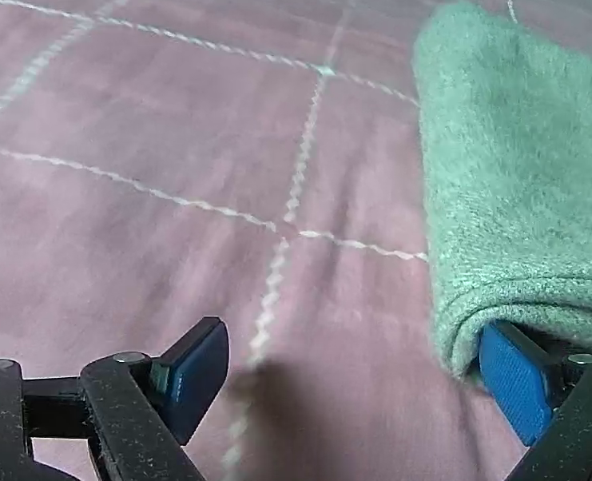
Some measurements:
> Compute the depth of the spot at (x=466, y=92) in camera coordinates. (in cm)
24.2 cm
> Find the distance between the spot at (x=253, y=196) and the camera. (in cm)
23.9 cm
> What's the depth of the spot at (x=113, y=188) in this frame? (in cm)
22.4 cm
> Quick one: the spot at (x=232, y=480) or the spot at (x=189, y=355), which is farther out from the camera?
the spot at (x=232, y=480)
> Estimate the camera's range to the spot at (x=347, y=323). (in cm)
19.5 cm
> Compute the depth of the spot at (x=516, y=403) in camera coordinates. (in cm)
11.6 cm
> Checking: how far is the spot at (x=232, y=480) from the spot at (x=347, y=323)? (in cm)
6.8 cm
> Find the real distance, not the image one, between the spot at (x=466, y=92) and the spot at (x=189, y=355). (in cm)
17.8 cm
